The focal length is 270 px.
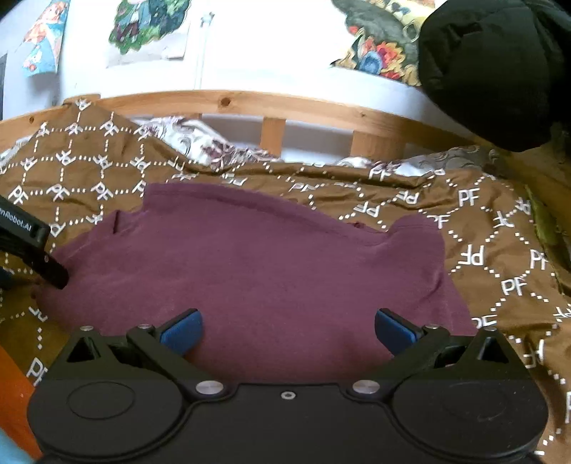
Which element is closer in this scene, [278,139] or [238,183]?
[238,183]

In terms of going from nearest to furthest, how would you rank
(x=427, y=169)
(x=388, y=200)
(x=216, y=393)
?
(x=216, y=393), (x=388, y=200), (x=427, y=169)

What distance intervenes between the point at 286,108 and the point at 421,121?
0.33 m

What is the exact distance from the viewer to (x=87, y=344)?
68 millimetres

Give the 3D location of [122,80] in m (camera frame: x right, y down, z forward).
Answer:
(-0.443, -0.443, 0.504)

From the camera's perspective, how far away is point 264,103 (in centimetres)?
49.3

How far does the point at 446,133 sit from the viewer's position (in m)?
0.49

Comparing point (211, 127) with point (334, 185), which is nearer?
point (334, 185)

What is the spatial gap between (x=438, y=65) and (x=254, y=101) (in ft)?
1.19

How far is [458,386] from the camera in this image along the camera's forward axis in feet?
0.16

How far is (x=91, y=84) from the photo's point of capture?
0.50 meters

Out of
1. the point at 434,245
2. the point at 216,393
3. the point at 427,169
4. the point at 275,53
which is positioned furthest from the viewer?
the point at 275,53

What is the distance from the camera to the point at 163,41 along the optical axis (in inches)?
18.17

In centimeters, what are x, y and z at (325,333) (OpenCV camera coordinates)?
(3.0, 7.2, 21.4)

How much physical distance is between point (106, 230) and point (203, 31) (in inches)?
20.70

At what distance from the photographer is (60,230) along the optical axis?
25.7 cm

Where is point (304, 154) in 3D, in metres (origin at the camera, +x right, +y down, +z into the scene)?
(0.034, -0.202, 0.559)

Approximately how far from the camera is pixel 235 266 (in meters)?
0.26

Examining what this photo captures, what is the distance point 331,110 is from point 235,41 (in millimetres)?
287

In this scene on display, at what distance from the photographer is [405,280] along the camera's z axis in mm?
261

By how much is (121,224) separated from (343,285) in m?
0.28

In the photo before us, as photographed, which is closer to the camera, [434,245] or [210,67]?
[434,245]

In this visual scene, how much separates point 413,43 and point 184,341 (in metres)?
0.71
